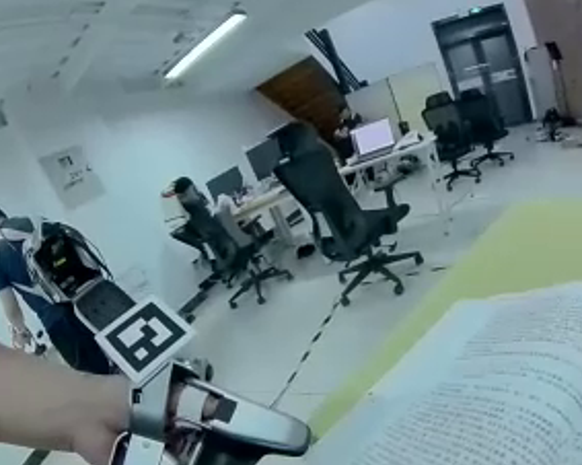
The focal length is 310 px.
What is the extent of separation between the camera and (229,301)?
9.956 ft

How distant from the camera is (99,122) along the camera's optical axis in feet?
11.136

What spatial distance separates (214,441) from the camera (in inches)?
8.71

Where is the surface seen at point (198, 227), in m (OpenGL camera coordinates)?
(-0.778, 0.059, -2.708)

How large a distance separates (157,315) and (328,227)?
1650mm

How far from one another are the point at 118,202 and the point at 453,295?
11.916ft

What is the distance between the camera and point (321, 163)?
5.634 feet

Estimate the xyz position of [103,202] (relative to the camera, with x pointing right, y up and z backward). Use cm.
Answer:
(-192.5, 38.1, -319.6)

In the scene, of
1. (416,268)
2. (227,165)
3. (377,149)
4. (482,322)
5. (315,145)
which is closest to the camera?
(482,322)

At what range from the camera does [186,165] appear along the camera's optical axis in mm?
4269

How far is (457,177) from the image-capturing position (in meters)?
3.809

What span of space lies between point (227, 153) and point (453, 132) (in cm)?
317.2

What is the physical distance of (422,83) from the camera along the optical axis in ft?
16.172

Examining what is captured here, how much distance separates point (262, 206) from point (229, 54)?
8.663ft

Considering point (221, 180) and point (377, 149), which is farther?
point (221, 180)

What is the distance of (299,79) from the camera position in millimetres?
5395

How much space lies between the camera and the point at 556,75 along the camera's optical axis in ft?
14.336

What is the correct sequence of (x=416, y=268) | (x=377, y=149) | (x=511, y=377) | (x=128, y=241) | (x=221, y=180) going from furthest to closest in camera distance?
(x=221, y=180) → (x=128, y=241) → (x=377, y=149) → (x=416, y=268) → (x=511, y=377)

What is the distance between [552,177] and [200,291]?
419.3 centimetres

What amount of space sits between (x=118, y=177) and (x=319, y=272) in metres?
2.426

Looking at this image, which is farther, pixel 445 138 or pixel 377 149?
pixel 445 138

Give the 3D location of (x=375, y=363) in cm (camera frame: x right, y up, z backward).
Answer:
(8.9, -13.8, -30.4)

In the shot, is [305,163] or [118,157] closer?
[305,163]
